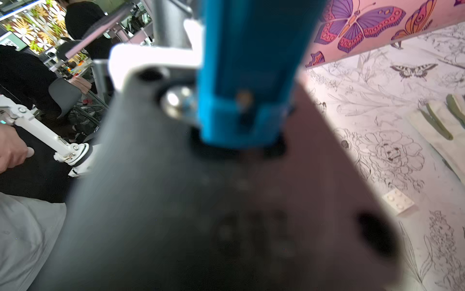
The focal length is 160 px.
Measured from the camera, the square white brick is twelve inches away.
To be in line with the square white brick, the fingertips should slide twelve inches right.
